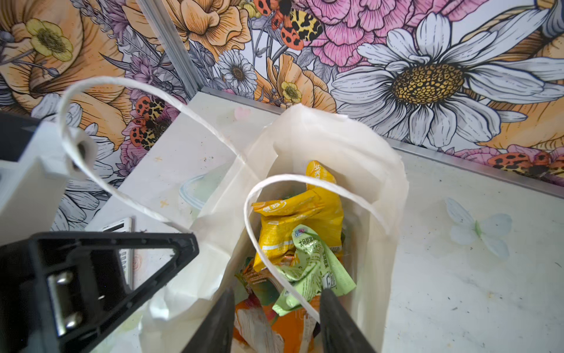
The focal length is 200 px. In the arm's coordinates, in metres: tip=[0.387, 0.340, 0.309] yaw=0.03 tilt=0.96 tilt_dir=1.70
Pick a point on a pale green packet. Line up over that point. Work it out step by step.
Pale green packet: at (318, 272)
Going straight down, the gripper lands at: (289, 299)
Error right in the image ≈ 0.027 m
Error up in the image ≈ 0.020 m
Image right, in the arm's axes = (cos(yaw), sin(yaw)) = (cos(0.03), sin(0.03)) = (1.000, 0.030)
Image up, in the arm's axes = (-sin(yaw), cos(yaw)) = (-0.030, 1.000)
Move = error right * image right + error up * image up = 0.027 * (1.000, 0.030) + 0.020 * (-0.030, 1.000) = (0.026, 0.021) m
Target = tip + move = (0.387, 0.340) + (0.026, 0.021) = (0.413, 0.361) m
Distance to move = sqrt(0.026^2 + 0.021^2) = 0.033 m
Lined up to begin with (within 0.02 m)? 0.033 >= 0.02, so no
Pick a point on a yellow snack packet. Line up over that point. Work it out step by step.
Yellow snack packet: at (314, 209)
Going straight down, the gripper lands at: (289, 299)
Error right in the image ≈ 0.028 m
Error up in the image ≈ 0.076 m
Image right, in the arm's axes = (cos(yaw), sin(yaw)) = (cos(0.03), sin(0.03)) = (1.000, 0.030)
Image up, in the arm's axes = (-sin(yaw), cos(yaw)) = (-0.030, 1.000)
Move = error right * image right + error up * image up = 0.028 * (1.000, 0.030) + 0.076 * (-0.030, 1.000) = (0.026, 0.077) m
Target = tip + move = (0.387, 0.340) + (0.026, 0.077) = (0.413, 0.417) m
Distance to move = sqrt(0.026^2 + 0.077^2) = 0.081 m
Lined up to begin with (within 0.02 m)? 0.081 >= 0.02, so no
